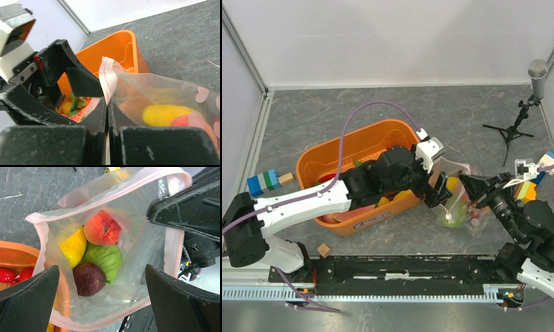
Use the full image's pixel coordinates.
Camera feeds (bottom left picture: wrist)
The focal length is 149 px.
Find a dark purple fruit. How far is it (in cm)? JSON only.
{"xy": [88, 278], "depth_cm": 21.7}
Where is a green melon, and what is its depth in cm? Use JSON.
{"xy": [105, 258], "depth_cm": 24.9}
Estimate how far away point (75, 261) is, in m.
0.230
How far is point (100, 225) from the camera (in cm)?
22.6
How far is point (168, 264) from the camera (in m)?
0.139
